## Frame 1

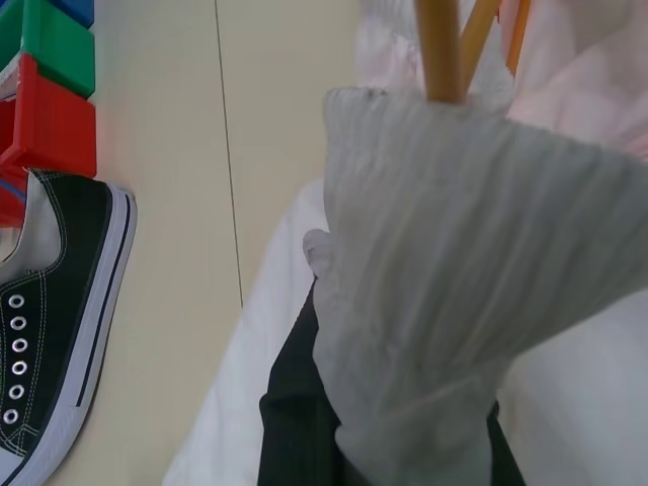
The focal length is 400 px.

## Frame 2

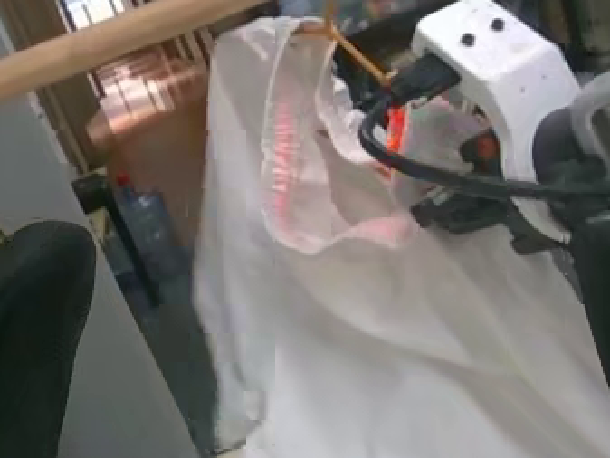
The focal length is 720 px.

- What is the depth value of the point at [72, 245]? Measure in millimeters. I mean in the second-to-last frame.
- I'd estimate 320 mm.
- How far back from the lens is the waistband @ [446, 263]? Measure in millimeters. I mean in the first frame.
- Somewhere near 58 mm.
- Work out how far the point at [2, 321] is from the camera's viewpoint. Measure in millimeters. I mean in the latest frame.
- It's 71 mm away.
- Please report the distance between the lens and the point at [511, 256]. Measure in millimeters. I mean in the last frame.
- Approximately 392 mm.
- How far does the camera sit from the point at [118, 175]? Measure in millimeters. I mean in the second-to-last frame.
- Close to 386 mm.
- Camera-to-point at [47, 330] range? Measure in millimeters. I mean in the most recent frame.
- Close to 83 mm.
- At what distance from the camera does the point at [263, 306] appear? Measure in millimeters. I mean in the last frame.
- I'd say 469 mm.
